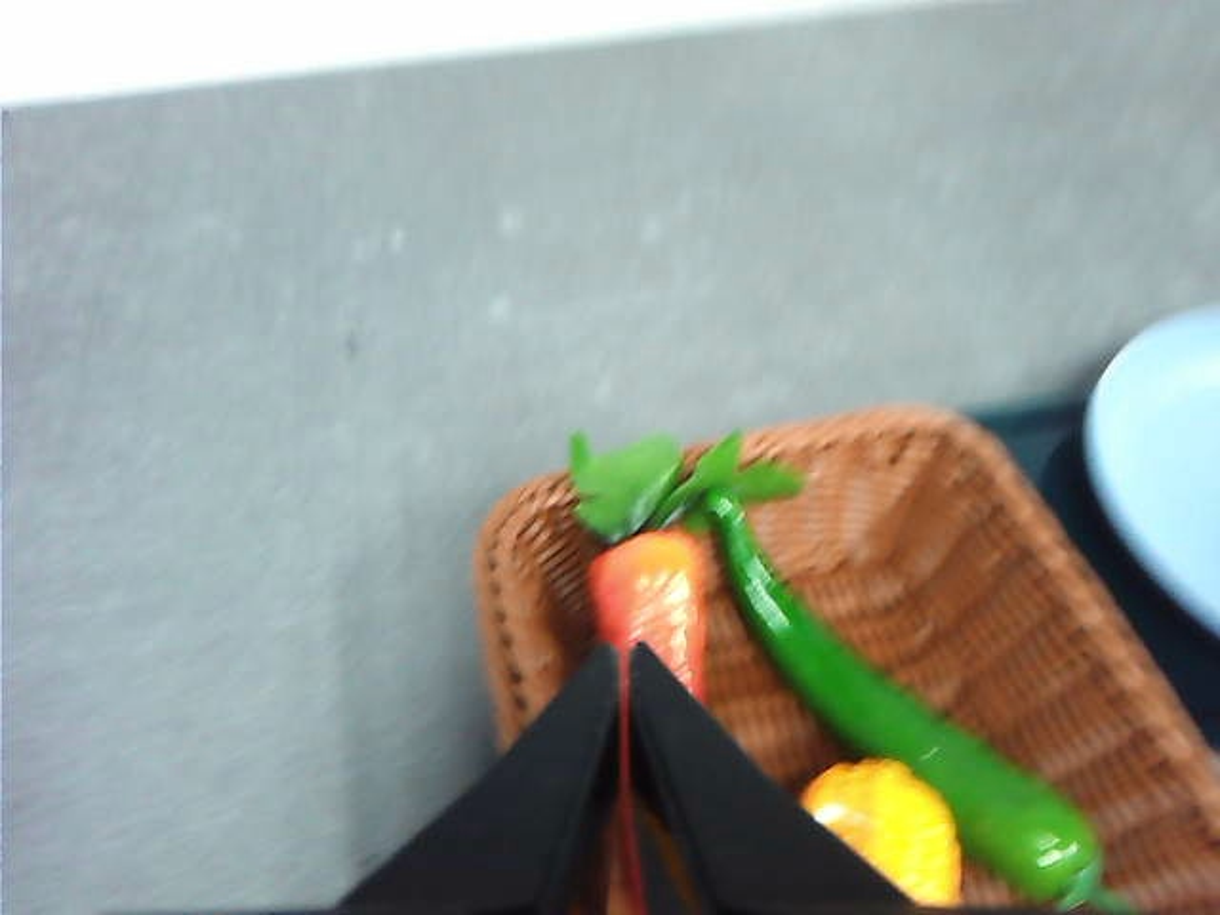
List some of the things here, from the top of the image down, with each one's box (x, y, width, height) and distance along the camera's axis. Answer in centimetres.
1. light blue plate: [1085, 305, 135, 332], 41.3 cm
2. dark teal tray: [974, 400, 246, 347], 41.3 cm
3. brown woven basket: [475, 406, 745, 509], 34.7 cm
4. orange toy carrot: [570, 433, 231, 480], 27.8 cm
5. green toy chili pepper: [702, 490, 432, 421], 26.0 cm
6. yellow toy vegetable: [801, 759, 160, 146], 24.8 cm

